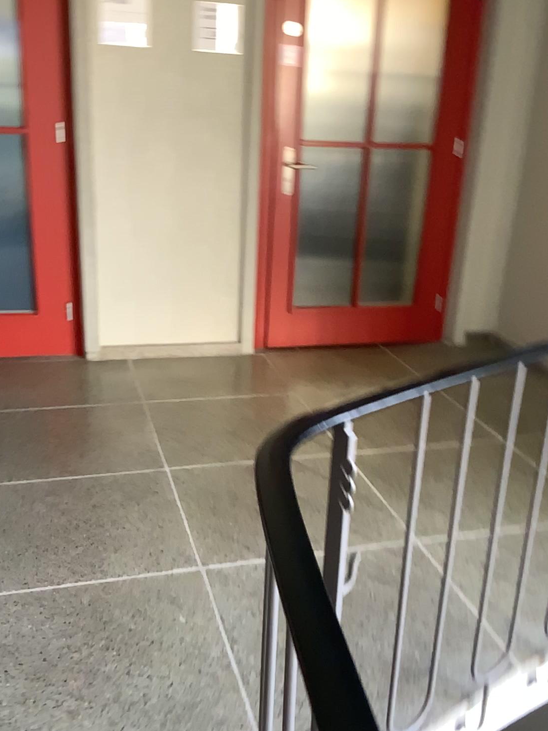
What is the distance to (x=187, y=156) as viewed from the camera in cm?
397

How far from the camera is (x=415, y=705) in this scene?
1.86 m

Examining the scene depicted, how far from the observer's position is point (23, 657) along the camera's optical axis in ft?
6.60

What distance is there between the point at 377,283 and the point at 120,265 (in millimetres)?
1699

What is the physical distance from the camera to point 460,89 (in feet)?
14.0

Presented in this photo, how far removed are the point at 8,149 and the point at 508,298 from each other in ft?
9.17

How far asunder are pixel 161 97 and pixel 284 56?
25.5 inches

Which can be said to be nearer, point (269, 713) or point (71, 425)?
point (269, 713)

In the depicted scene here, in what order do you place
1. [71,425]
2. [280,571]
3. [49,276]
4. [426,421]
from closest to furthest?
[280,571], [426,421], [71,425], [49,276]

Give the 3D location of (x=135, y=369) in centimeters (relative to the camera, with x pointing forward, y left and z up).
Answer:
(403, 69, -2)

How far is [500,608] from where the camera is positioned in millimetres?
2368

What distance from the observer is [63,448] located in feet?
10.3

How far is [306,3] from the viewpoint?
13.1 ft

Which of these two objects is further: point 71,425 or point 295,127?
point 295,127

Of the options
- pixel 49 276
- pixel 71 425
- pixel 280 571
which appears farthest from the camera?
pixel 49 276

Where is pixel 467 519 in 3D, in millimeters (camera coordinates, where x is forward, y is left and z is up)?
(2704, -660, -524)

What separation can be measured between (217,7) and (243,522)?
246 cm

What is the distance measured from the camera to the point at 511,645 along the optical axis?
2.19m

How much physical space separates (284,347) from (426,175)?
1.26 metres

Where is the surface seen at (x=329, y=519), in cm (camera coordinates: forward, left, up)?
(137, -10, -27)

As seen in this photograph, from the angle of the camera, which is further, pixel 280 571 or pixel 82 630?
pixel 82 630

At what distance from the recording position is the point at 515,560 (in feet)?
7.97

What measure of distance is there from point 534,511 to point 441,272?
105 inches
